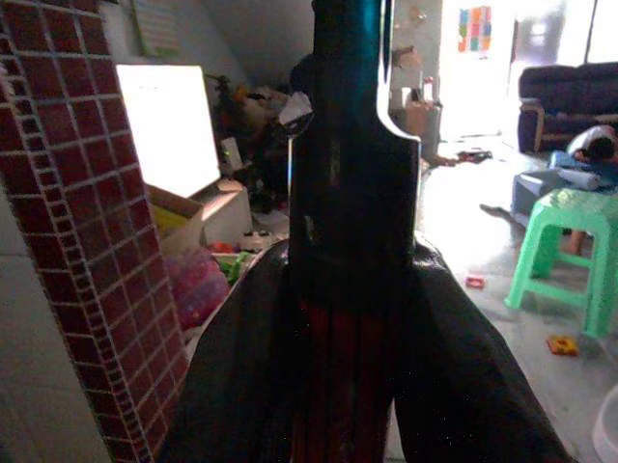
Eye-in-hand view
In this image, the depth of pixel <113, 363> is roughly 22 inches.
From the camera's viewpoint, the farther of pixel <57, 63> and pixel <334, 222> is pixel <57, 63>.
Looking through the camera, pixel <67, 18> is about 19 inches away.
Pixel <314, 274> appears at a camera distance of 3 inches.
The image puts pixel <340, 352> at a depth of 3 inches.
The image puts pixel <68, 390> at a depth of 23 inches.
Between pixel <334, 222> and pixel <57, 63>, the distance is 21 inches.
